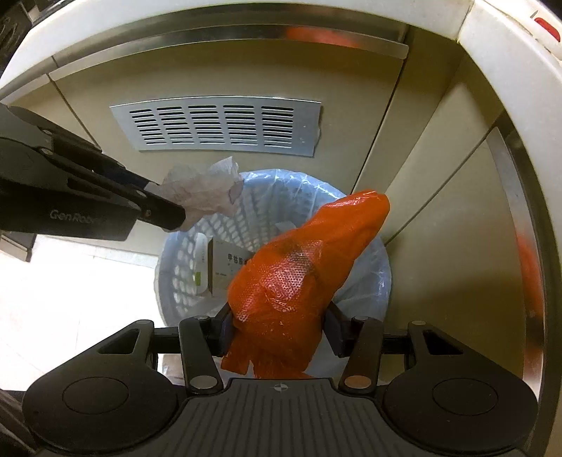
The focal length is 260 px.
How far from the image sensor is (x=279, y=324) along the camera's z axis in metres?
0.116

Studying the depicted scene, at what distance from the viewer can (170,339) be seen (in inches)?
3.25

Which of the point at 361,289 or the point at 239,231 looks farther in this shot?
the point at 239,231

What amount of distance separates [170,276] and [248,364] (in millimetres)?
179

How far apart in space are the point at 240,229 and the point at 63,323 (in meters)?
1.055

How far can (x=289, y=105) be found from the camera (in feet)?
0.712

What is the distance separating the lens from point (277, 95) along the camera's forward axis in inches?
8.18

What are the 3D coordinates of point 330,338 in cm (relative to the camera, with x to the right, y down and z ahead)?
(2.4, 4.4, 11.2)

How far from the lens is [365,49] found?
0.148m

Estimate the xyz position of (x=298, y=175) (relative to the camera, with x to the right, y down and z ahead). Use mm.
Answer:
(25, -75, 298)

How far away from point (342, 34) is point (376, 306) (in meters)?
0.243

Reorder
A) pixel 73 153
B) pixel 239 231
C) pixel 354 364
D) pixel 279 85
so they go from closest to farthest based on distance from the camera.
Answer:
1. pixel 354 364
2. pixel 73 153
3. pixel 279 85
4. pixel 239 231

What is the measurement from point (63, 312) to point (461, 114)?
52.54 inches

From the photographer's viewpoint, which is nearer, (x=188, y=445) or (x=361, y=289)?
(x=188, y=445)

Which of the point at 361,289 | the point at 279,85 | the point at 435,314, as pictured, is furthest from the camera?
the point at 361,289

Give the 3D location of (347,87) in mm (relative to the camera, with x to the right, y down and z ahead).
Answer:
(59, -128, 188)

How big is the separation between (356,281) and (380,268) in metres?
0.044

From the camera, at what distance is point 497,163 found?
11.0cm

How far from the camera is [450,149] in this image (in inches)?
6.55

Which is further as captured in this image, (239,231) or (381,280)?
(239,231)

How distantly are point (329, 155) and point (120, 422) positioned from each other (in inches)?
11.30

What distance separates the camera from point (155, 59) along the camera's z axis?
17.2 cm

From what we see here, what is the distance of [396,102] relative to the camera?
19.0 cm
